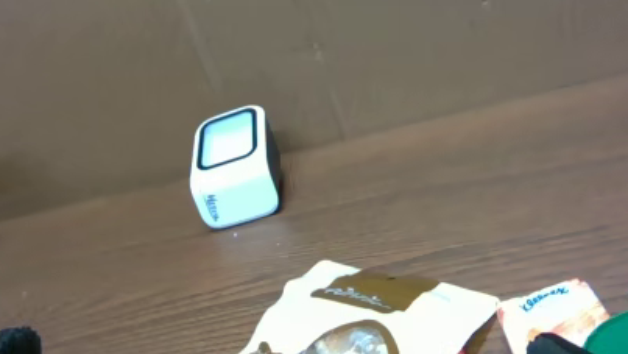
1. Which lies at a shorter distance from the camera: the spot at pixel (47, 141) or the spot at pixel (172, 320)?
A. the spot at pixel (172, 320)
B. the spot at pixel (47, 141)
A. the spot at pixel (172, 320)
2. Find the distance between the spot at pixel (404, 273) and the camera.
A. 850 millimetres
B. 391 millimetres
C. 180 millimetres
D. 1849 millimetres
B. 391 millimetres
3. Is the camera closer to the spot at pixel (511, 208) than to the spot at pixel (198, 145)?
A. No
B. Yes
B. Yes
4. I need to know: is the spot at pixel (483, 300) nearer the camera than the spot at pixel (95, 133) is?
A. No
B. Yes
B. Yes
